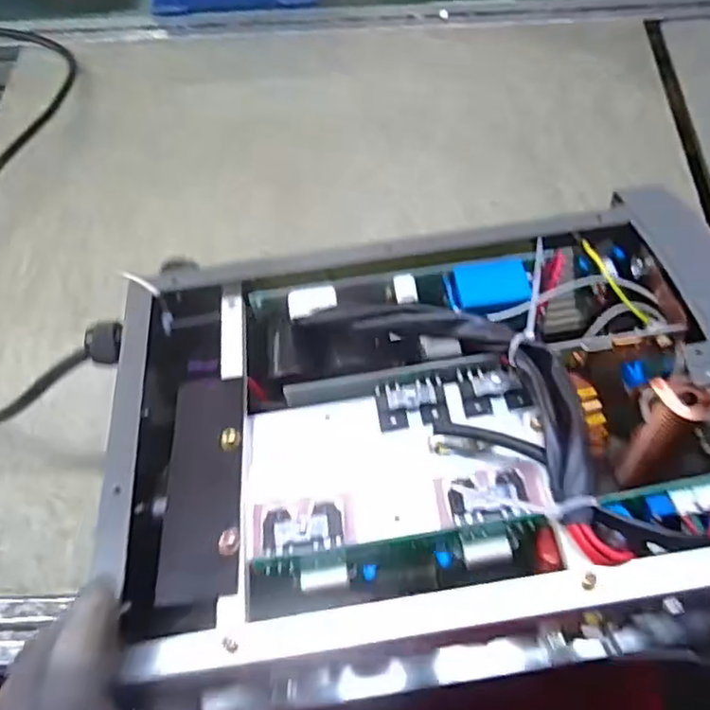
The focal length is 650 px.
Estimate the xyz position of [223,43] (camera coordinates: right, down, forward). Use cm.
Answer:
(-14.9, -35.8, 75.3)

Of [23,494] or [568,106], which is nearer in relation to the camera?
[23,494]

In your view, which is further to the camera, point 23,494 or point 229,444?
point 23,494

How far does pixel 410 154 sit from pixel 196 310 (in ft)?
1.039

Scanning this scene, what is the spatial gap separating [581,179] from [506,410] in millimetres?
362

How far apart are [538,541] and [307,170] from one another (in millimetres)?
456

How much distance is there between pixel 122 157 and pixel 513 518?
539mm

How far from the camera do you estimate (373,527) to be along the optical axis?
12.46 inches

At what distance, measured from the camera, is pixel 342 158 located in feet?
2.130

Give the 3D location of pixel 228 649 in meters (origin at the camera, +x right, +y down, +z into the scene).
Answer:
(-0.053, 0.126, 0.283)

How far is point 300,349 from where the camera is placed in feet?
1.284

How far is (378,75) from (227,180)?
0.205 metres

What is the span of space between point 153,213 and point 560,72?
1.461 feet

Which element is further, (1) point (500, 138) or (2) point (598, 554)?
(1) point (500, 138)

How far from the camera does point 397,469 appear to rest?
33.5cm

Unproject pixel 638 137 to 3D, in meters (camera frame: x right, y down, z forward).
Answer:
(0.284, -0.218, 0.630)

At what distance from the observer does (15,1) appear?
907mm

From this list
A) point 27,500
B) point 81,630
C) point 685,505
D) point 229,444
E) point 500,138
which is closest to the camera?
point 81,630

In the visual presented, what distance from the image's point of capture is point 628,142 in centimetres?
63.0

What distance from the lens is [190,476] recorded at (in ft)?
1.097

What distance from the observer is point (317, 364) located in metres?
0.385

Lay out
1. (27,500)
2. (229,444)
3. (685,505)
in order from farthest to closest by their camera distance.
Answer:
(27,500), (229,444), (685,505)

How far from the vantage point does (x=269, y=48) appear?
29.26 inches
